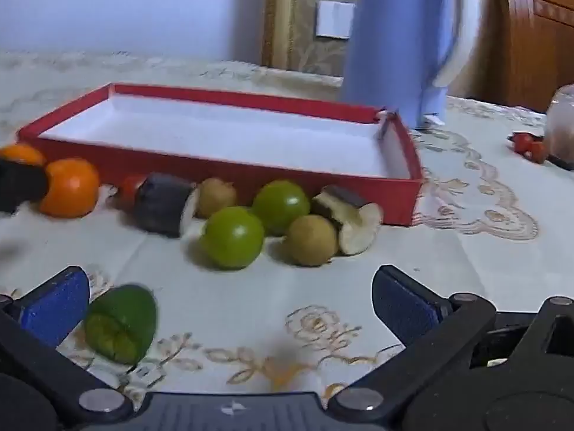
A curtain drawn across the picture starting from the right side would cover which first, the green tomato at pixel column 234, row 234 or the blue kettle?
The blue kettle
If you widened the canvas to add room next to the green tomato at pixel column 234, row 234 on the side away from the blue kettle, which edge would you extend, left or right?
Left
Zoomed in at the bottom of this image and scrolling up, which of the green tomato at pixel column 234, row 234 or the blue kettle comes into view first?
The green tomato
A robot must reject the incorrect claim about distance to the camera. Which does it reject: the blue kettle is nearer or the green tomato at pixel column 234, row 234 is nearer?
The blue kettle is nearer
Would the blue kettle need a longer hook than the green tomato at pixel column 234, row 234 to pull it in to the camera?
Yes
